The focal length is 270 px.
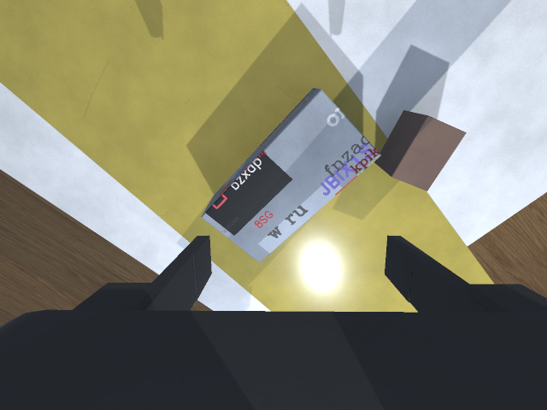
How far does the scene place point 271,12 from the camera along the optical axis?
0.197 m

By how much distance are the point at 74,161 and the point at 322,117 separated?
0.222 m

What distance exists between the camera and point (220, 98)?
0.727 feet

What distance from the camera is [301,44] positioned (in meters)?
0.205

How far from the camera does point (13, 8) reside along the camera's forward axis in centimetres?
20.0

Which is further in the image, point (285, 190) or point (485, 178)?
point (485, 178)

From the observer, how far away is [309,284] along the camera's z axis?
296 mm

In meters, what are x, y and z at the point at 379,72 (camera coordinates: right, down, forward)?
(0.082, -0.103, 0.212)

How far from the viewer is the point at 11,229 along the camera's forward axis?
1025 mm

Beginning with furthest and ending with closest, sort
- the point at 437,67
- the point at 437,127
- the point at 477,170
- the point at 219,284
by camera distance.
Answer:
the point at 219,284 > the point at 477,170 > the point at 437,67 > the point at 437,127

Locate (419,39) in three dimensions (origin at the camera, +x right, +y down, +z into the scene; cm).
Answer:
(10.8, -12.2, 20.2)

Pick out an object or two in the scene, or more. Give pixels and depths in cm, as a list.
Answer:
- box (290,176): 19.8 cm
- block (418,149): 19.4 cm

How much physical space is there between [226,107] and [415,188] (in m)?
0.182

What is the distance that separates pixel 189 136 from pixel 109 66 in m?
0.077

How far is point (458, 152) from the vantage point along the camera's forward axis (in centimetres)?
23.5

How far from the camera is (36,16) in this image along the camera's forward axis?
0.201m

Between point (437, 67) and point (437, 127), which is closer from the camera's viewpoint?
point (437, 127)

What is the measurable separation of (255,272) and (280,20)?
0.227 metres
